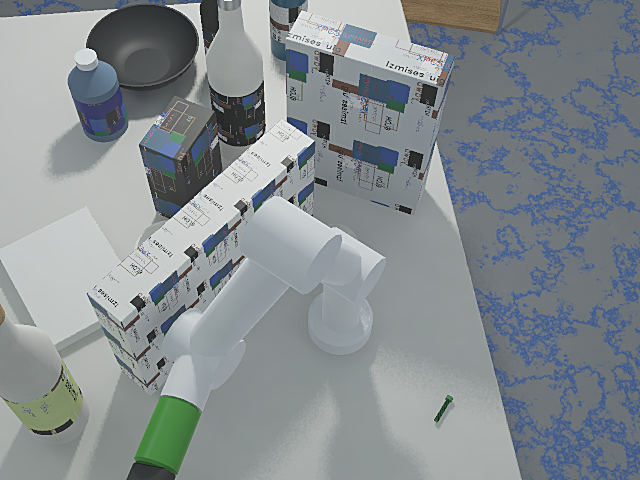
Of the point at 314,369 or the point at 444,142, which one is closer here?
the point at 314,369

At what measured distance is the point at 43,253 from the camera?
1.17 meters

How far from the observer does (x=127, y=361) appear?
103.0 cm

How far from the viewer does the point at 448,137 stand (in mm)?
2290

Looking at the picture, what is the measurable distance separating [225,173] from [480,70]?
157.4cm

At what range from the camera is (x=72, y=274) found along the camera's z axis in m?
1.15

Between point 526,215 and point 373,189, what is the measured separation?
3.433ft

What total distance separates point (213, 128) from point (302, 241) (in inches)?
16.93

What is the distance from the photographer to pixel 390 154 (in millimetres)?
1140

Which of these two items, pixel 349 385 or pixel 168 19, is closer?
pixel 349 385

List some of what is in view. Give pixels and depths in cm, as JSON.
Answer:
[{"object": "bowl", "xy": [145, 45], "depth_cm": 139.0}]

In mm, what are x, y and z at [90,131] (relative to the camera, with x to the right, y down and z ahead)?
(-343, -162, 1275)

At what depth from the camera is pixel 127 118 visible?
130.4 cm

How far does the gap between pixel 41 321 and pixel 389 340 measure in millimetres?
458

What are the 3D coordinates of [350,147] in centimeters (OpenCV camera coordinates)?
(4.1, -12.6, 116.0)

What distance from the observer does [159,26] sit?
1387 mm

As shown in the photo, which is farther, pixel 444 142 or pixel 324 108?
pixel 444 142

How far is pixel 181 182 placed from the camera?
3.677ft
